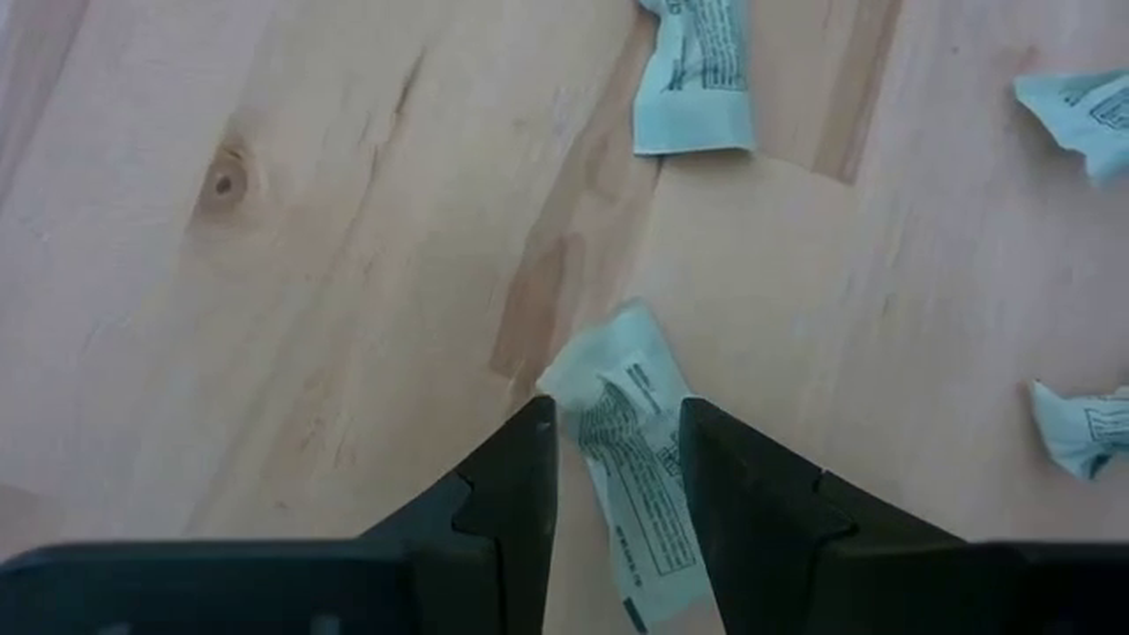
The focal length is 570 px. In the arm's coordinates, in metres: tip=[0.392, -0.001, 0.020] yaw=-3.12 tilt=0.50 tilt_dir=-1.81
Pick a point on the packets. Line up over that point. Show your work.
Packets: pixel (639, 463)
Spot straight below the gripper: (614, 420)
Error right in the picture ≈ 0.005 m
Error up in the picture ≈ -0.008 m
Picture right, in the arm's axes = (cos(yaw), sin(yaw)) = (cos(-3.12), sin(-3.12)) = (-1.000, -0.022)
Picture up, in the arm's axes = (-sin(yaw), cos(yaw)) = (0.022, -1.000)
Move = error right × picture right + error up × picture up = 0.005 × (-1.000, -0.022) + (-0.008) × (0.022, -1.000) = (-0.005, 0.008) m
Goal = tip + move = (0.392, -0.001) + (-0.005, 0.008) = (0.387, 0.007) m
Length of the move = √((-0.005)² + 0.008²) = 0.009 m
Lined up to begin with (within 0.02 m)? 0.009 < 0.02, so yes
